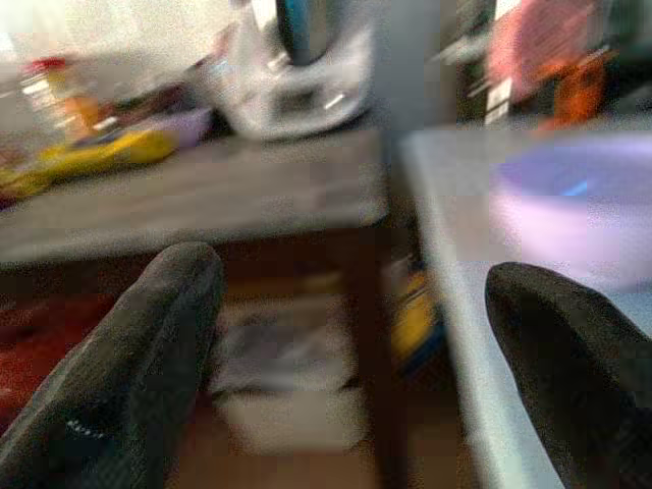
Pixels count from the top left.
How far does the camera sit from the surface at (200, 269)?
3.4 in

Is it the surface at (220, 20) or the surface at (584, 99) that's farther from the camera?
the surface at (220, 20)

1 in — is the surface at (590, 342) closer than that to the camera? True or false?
false

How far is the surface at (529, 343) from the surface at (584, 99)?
23.6 in

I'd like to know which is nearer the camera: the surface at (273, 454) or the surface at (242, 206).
the surface at (242, 206)

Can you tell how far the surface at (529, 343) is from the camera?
3.3 in

